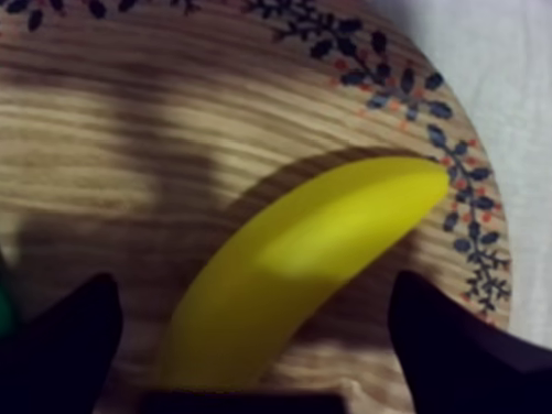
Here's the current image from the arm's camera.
What depth does the camera see the spot at pixel (x=141, y=258) at? Give it in centimeters. A rough figure will do. Digits only.
14

what is distance of the spot at pixel (x=365, y=65) to the camera
Give it in centimeters. A rough figure will do. Digits only.
13

If you measured straight from the spot at pixel (x=216, y=118) to the spot at pixel (x=360, y=284) with a ruler, what would you get? Give it in centimeters. A rough figure will do. Digits only.
7

How far off is the spot at pixel (x=360, y=284) from whoever took this picture? Give it in centimeters. A rough figure will do. Digits only.
15

